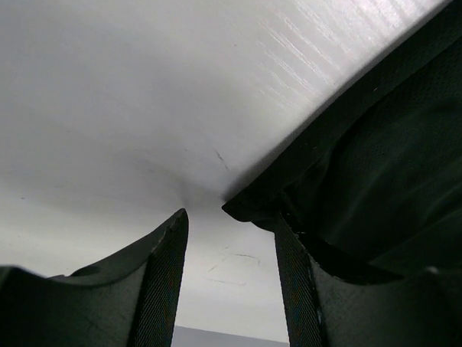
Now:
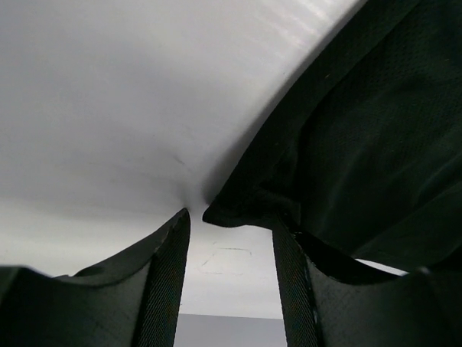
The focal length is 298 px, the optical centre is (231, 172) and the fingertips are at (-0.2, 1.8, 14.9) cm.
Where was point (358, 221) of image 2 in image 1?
[367, 237]
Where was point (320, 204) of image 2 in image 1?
[338, 215]
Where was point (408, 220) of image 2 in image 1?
[412, 240]
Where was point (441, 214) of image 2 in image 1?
[443, 238]
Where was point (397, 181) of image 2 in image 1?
[410, 199]
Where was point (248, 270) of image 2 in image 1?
[252, 280]
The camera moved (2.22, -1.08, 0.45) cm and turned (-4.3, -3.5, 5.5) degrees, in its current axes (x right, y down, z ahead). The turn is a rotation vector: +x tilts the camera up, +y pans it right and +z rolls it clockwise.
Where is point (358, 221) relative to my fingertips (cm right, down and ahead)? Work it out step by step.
Match in image 1: (367, 237)
Lens distortion: small
With the camera's turn undone = (367, 237) rotated by (4.3, 3.5, -5.5) degrees = (393, 201)
Disparity in x = 393 − 358 = 35 px
Pixels from centre = 393 − 231 = 162 px
Depth = (focal length × move right − pixels from centre × move ahead) / disparity = (298 × 2.22 − 162 × 0.45) / 35 = (661.56 − 72.9) / 35 = 588.66 / 35 = 16.8 cm
Right of the camera = (x − centre x) × depth / focal length = (358 − 231) × 16.8 / 298 = 7.2 cm
Down from the camera = (y − centre y) × depth / focal length = (221 − 172) × 16.8 / 298 = 2.8 cm
Offset = (right, down, depth) − fingertips = (7.2, 2.8, 16.8) − (-0.2, 1.8, 14.9) = (7.4, 1.0, 1.9) cm
Is that point where the fingertips would close? no
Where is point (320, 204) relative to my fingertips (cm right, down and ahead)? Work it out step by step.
Match in image 1: (338, 215)
Lens distortion: small
With the camera's turn undone = (338, 215) rotated by (4.3, 3.5, -5.5) degrees = (361, 182)
Disparity in x = 361 − 320 = 41 px
Pixels from centre = 361 − 231 = 130 px
Depth = (focal length × move right − pixels from centre × move ahead) / disparity = (298 × 2.22 − 130 × 0.45) / 41 = (661.56 − 58.5) / 41 = 603.06 / 41 = 14.7 cm
Right of the camera = (x − centre x) × depth / focal length = (320 − 231) × 14.7 / 298 = 4.4 cm
Down from the camera = (y − centre y) × depth / focal length = (204 − 172) × 14.7 / 298 = 1.6 cm
Offset = (right, down, depth) − fingertips = (4.4, 1.6, 14.7) − (-0.2, 1.8, 14.9) = (4.6, -0.2, -0.2) cm
Is that point where the fingertips would close? maybe
